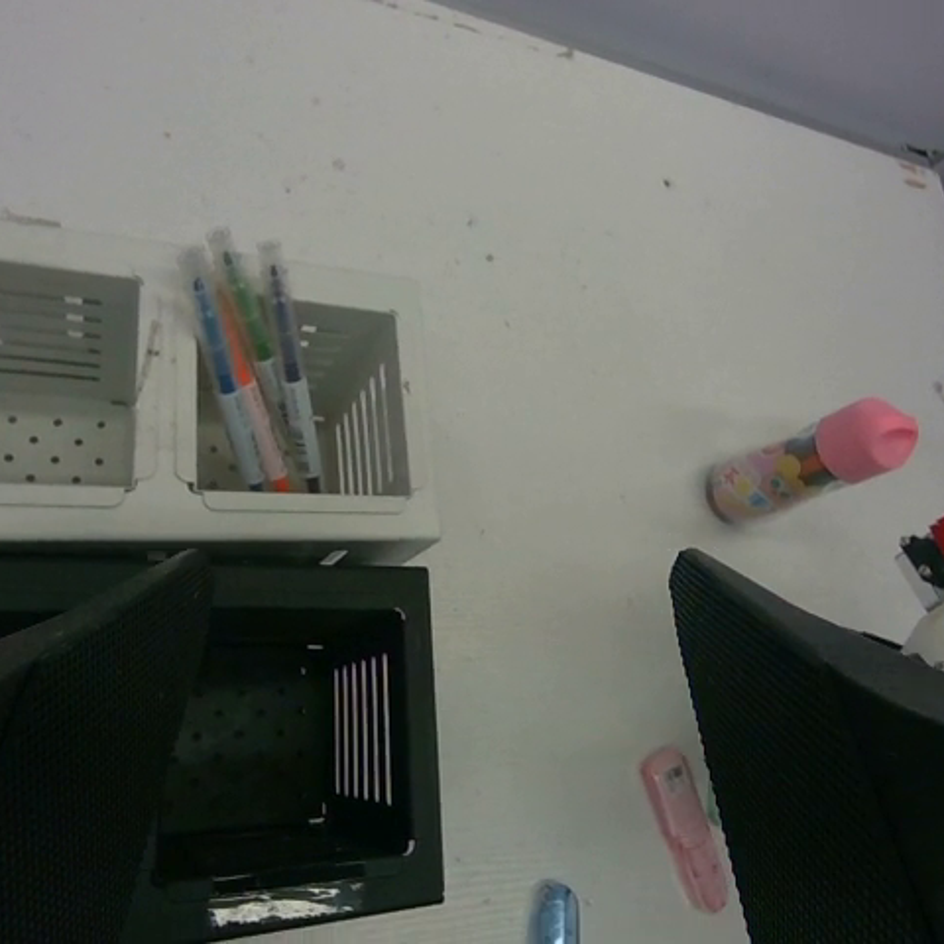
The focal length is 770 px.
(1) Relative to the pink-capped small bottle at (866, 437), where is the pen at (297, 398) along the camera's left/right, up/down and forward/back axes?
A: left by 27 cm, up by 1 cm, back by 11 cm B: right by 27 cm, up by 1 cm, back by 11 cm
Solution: A
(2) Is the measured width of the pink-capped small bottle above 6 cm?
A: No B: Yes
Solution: A
